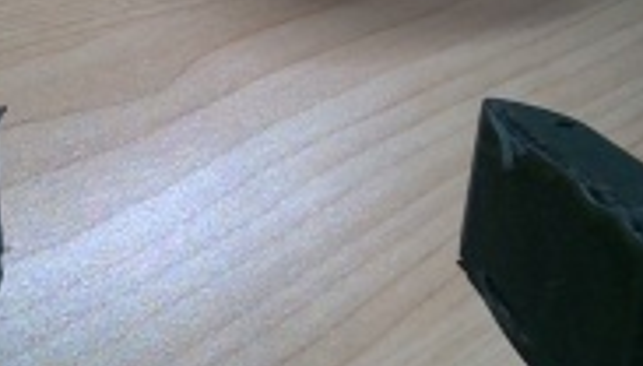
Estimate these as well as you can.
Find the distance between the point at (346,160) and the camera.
0.171 metres.

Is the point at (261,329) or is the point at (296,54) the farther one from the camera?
The point at (296,54).

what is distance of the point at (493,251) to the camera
0.105 metres.

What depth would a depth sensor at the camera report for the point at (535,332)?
0.097 metres.

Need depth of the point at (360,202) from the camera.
0.167 metres.

